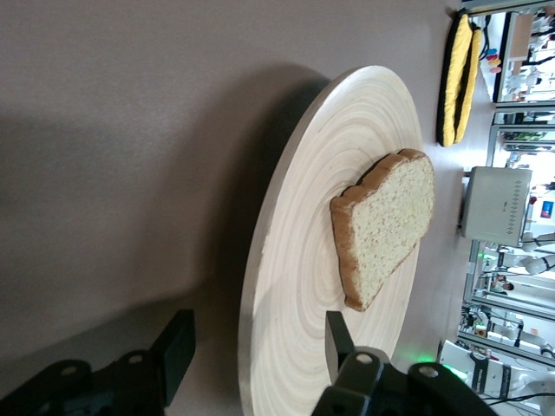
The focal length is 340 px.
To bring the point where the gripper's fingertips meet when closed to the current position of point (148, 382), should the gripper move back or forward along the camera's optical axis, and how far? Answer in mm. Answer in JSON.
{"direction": "back", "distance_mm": 64}

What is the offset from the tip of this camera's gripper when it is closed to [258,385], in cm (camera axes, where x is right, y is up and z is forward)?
(-0.1, -2.9, 1.1)

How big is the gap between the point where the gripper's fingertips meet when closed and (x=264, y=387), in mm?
41

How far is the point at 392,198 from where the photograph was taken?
30.3 centimetres

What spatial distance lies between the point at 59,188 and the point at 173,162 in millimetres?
49

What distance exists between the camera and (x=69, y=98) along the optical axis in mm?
115

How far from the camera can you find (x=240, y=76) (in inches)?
7.14

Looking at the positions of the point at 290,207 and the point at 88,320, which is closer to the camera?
the point at 88,320

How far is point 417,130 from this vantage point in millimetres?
343

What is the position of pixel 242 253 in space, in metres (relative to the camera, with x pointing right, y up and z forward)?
(-0.023, -0.025, 0.204)

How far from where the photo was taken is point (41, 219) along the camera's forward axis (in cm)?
11.3

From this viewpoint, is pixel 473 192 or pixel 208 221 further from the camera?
pixel 473 192

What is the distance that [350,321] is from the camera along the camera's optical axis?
327 millimetres

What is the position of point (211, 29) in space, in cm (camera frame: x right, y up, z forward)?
(-3.3, 8.8, 16.0)

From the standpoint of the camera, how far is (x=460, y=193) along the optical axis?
3.477ft

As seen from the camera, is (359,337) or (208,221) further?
(359,337)

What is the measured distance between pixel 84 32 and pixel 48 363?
0.390ft

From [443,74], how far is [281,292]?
562 mm

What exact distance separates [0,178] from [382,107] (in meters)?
0.247

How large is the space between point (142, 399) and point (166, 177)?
0.303ft

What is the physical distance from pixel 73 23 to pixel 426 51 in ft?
1.646

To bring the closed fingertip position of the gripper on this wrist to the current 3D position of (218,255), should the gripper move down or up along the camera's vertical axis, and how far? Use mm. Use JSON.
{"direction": "up", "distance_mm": 38}

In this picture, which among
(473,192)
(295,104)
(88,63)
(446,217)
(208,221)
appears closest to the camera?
(88,63)

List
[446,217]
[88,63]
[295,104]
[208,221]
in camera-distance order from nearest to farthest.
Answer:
[88,63]
[208,221]
[295,104]
[446,217]

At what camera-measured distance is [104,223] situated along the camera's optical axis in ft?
0.429

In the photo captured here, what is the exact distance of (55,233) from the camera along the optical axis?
11.7cm

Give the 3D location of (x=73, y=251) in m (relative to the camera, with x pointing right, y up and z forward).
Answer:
(-0.076, -0.015, 0.123)
